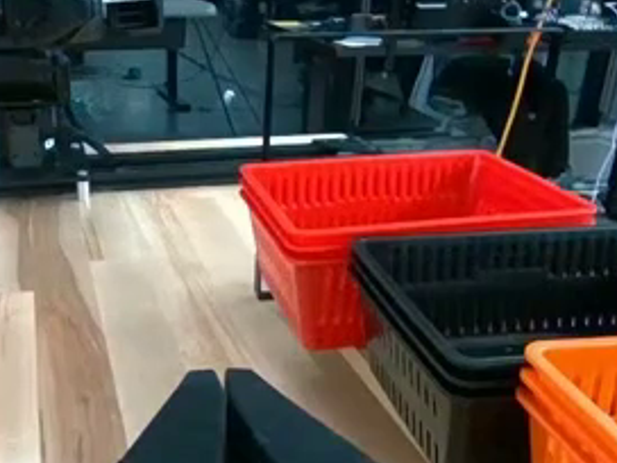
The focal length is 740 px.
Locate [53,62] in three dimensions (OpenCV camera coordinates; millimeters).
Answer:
(-235, -157, 656)

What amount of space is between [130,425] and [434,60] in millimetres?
2701

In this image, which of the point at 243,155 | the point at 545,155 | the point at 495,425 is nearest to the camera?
the point at 495,425

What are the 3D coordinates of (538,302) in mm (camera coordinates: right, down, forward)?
(103, 34, 367)

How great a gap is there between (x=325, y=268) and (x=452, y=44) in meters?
2.211

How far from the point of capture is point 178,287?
0.529m

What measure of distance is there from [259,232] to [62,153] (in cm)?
36.8

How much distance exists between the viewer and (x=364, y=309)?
35.6 centimetres

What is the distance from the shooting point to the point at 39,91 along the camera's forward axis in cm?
66.8

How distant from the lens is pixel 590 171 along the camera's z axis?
335.4 centimetres

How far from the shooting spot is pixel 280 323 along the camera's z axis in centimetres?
49.2

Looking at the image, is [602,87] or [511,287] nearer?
[511,287]

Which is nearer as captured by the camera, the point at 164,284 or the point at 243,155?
the point at 164,284

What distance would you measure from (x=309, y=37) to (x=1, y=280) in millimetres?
2180

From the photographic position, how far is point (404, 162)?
47.9 cm

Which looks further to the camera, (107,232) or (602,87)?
(602,87)

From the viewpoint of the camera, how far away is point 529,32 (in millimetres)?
2490

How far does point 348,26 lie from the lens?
2.606 meters

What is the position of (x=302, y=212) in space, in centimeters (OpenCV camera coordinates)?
(-0.6, -1.1, 46.2)

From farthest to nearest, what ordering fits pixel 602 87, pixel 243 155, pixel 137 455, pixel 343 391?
pixel 602 87, pixel 243 155, pixel 343 391, pixel 137 455

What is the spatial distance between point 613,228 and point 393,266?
10.5 centimetres

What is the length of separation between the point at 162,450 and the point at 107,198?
2.104ft

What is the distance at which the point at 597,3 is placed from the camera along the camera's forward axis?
2910mm
